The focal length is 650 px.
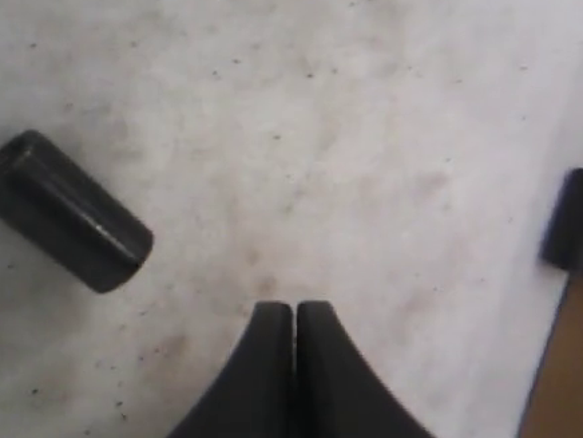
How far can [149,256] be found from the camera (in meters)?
0.160

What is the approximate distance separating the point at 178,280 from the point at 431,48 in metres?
0.093

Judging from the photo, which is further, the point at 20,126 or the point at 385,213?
the point at 385,213

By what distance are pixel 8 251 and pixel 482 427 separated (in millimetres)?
169

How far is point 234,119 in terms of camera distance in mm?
160

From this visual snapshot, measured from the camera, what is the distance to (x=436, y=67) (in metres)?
0.183

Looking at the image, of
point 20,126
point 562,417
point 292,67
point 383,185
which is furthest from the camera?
point 562,417

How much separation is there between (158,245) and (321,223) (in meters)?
0.046

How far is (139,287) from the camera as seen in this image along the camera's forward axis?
16.1 centimetres

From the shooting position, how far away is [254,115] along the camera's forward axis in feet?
0.531

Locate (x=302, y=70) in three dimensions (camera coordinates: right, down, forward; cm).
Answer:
(0.3, -3.8, 16.4)

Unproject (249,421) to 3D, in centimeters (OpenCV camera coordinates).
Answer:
(-0.5, 2.4, 7.9)

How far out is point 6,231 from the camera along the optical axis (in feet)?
0.470

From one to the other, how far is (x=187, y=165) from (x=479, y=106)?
0.092m

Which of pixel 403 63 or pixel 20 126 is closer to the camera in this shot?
pixel 20 126

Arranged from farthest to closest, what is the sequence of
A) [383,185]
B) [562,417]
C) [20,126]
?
[562,417] → [383,185] → [20,126]

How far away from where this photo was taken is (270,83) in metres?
0.161

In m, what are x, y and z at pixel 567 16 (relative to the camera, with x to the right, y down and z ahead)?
(0.086, -0.063, 0.201)

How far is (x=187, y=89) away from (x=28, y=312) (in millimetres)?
62

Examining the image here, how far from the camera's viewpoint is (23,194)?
0.421 ft

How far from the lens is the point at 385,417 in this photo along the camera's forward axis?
0.081m

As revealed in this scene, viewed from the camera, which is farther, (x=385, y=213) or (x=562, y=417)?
(x=562, y=417)
